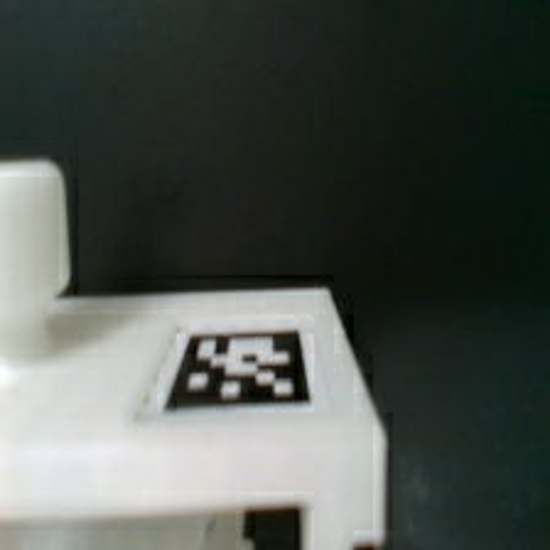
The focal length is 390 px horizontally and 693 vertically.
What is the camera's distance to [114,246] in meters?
0.09

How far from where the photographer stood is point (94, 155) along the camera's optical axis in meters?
0.09

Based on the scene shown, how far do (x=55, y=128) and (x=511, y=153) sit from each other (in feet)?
0.35

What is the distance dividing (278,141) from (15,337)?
0.06m

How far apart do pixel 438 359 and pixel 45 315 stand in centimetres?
8.7

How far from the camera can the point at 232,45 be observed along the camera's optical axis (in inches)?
3.42

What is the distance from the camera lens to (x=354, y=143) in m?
0.09

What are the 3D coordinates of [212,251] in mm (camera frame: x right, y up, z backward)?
(-16, 3, -92)

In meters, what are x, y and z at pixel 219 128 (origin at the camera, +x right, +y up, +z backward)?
(-0.014, 0.018, -0.089)

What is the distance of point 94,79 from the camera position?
0.284 feet

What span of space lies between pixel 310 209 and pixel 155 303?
0.04 meters

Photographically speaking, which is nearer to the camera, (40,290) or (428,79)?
(40,290)

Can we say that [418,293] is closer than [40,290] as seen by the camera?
No

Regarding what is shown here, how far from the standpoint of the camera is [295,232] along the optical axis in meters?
0.09

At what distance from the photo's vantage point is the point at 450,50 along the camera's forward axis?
8.9cm

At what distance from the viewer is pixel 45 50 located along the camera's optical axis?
86 millimetres

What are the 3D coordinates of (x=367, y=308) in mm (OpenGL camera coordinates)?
(22, -5, -95)

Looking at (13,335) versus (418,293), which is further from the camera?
(418,293)

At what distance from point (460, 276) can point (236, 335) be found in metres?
0.06

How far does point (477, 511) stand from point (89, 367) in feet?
0.32

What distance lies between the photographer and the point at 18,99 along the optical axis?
0.09 metres
